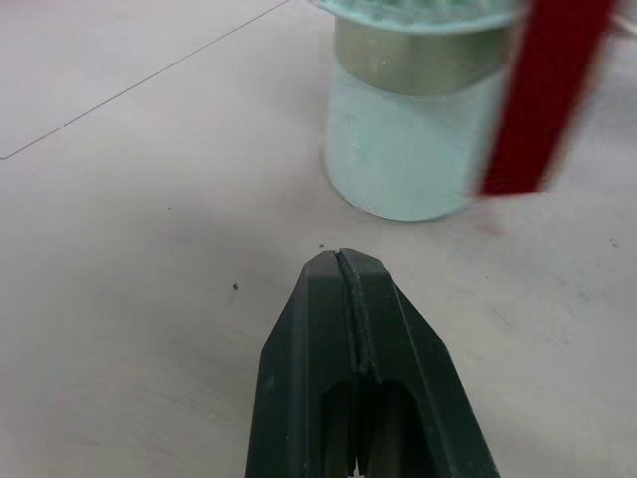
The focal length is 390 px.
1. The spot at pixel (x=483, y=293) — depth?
about 152mm
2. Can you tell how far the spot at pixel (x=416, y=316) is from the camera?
about 69mm
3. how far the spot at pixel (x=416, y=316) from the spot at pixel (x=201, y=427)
about 87mm
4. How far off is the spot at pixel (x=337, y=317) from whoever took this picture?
about 67mm
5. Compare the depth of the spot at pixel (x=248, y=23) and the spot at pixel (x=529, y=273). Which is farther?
the spot at pixel (x=248, y=23)
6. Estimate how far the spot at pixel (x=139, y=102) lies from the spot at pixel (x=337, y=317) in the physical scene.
about 228mm
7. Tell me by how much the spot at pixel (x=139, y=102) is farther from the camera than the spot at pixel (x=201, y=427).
about 119mm
